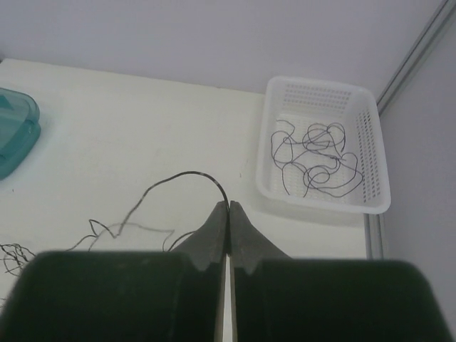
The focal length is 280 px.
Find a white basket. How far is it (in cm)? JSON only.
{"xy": [304, 102], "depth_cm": 75.5}
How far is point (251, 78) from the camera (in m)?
0.79
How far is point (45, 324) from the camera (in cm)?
2.8
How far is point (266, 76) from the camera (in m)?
0.77
